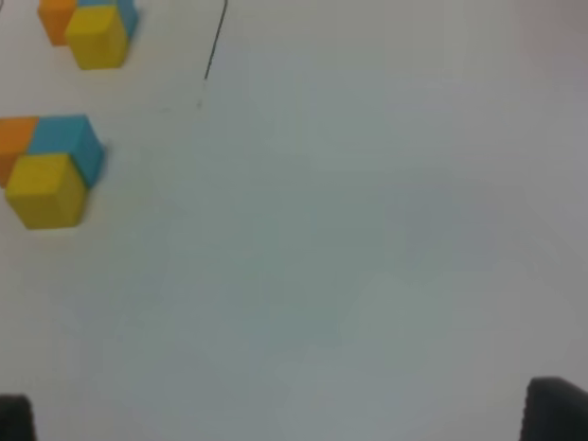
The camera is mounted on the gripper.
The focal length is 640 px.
Input: the yellow cube near [45, 193], width
Round it.
Output: 2 inches
Input: How far off is the blue block near [59, 135] from whoever took this picture?
A) 38 inches
B) 19 inches
C) 76 inches
D) 152 inches
Output: B
Input: From the camera, how far is the orange block near [10, 137]?
A) 19 inches
B) 39 inches
Output: A
Input: Camera distance of the yellow block near [96, 37]?
A) 11 inches
B) 22 inches
C) 6 inches
Output: B
